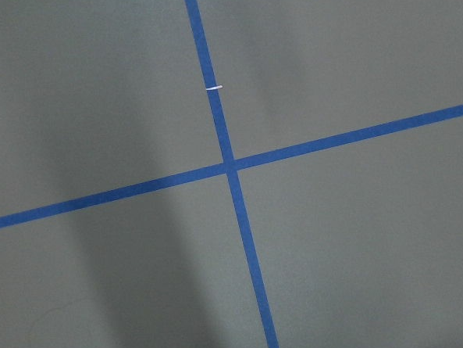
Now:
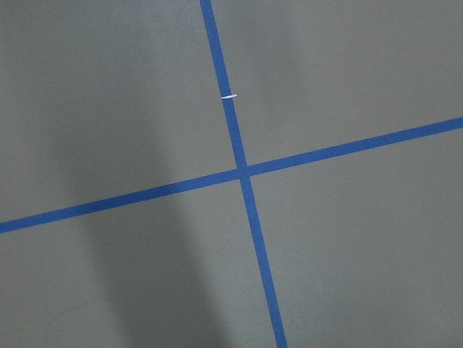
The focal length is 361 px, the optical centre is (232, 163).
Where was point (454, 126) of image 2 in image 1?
[448, 115]
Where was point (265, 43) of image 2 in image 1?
[250, 31]
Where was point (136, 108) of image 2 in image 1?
[117, 101]
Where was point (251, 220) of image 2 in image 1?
[239, 215]
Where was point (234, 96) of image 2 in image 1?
[219, 87]
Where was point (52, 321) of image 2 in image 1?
[36, 323]
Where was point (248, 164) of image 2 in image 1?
[235, 158]
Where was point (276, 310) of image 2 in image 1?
[267, 308]
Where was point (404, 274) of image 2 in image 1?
[397, 269]
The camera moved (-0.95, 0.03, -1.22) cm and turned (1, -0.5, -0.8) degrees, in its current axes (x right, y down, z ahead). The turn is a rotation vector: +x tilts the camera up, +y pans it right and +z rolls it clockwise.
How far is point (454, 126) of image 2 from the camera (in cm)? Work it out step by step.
In image 1: (448, 115)
Lens distortion: small
Without the rotation = (448, 115) rotated by (-1, 0.5, 0.8) degrees = (452, 124)
Disparity in x = 452 - 454 = -2 px, too small to triangulate
Estimated depth ≈ 34.0 cm
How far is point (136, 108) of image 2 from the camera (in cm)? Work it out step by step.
In image 1: (117, 101)
Lens distortion: small
Without the rotation = (117, 101) rotated by (-1, 0.5, 0.8) degrees = (122, 106)
Disparity in x = 122 - 136 = -14 px
Pixels from centre = 122 - 232 = -110 px
Depth = (focal length × move right - pixels from centre × move ahead) / disparity = (361 × (-0.95) - (-110) × (-1.22)) / (-14) = (-342.95 - 134.2) / (-14) = -477.15 / (-14) = 34.1 cm
